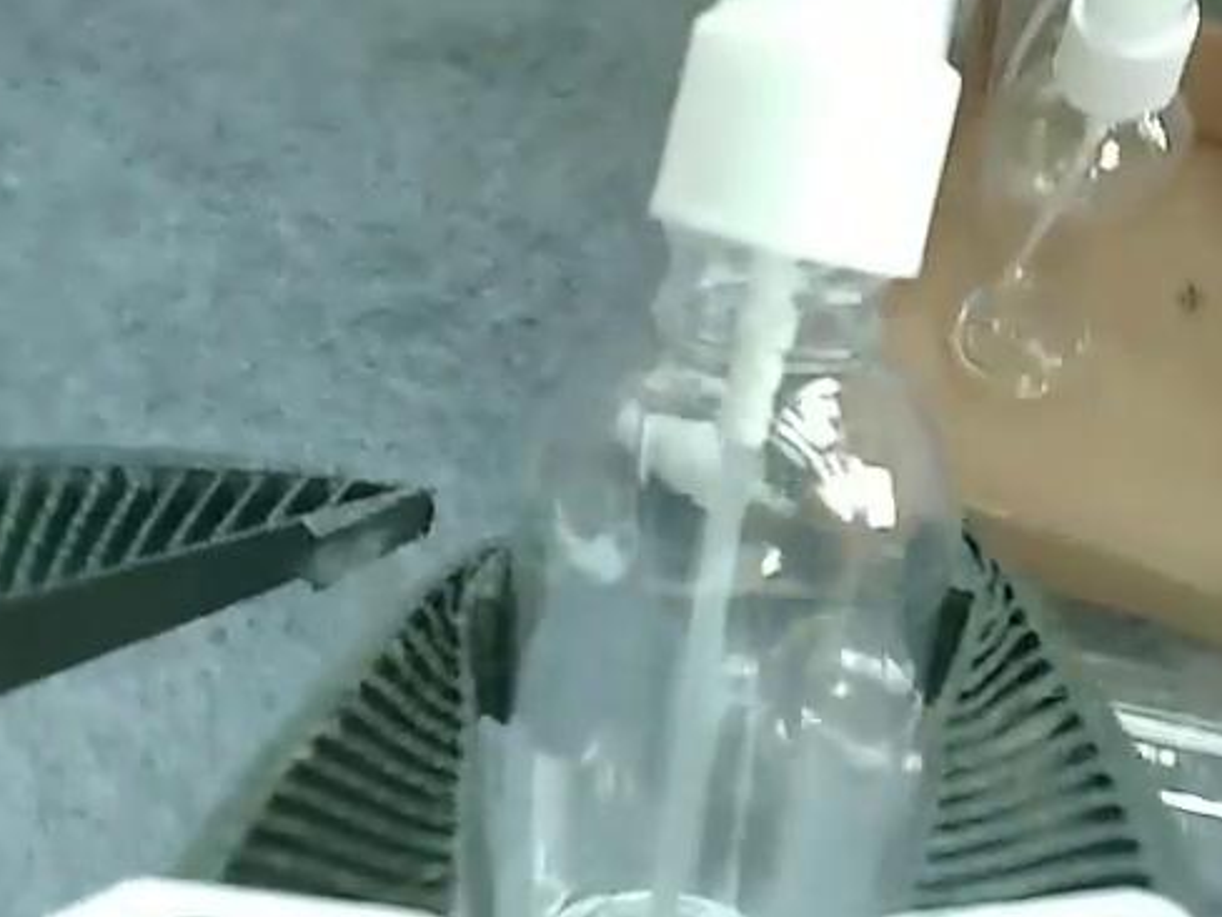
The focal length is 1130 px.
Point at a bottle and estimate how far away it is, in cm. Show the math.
Location: (1098, 108)
Edges: (1013, 83), (1172, 163)
Apparent size = sqrt((1172 - 1013)^2 + (163 - 83)^2) = 178 px
True size ≈ 3.6 cm
Distance = focal length * true size / apparent size = 1130 * 3.6 / 178 = 22.9 cm
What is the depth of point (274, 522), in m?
0.150
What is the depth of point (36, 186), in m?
0.343
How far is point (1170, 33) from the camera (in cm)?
19.5
